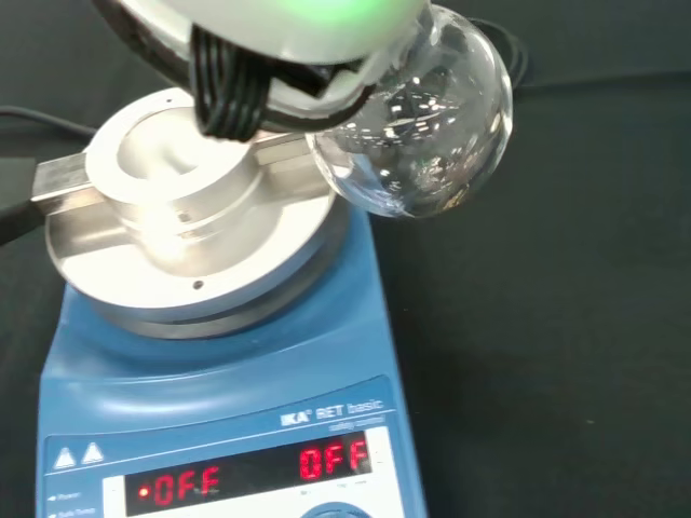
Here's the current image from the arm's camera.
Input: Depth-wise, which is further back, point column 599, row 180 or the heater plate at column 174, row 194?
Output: point column 599, row 180
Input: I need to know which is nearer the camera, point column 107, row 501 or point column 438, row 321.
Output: point column 107, row 501
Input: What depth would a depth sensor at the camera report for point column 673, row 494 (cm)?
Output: approximately 28.9 cm
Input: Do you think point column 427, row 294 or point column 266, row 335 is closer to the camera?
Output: point column 266, row 335
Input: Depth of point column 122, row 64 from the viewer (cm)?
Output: approximately 55.5 cm
